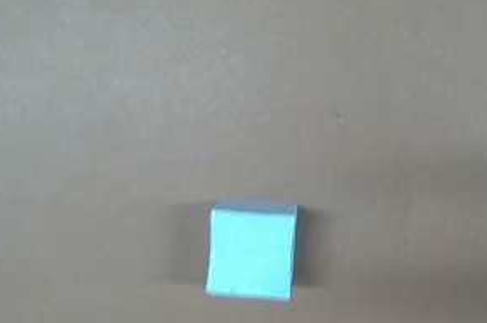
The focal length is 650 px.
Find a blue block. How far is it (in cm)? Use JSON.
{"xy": [251, 248], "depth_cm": 45.3}
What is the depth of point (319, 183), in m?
0.51
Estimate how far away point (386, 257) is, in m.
0.52
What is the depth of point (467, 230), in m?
0.51
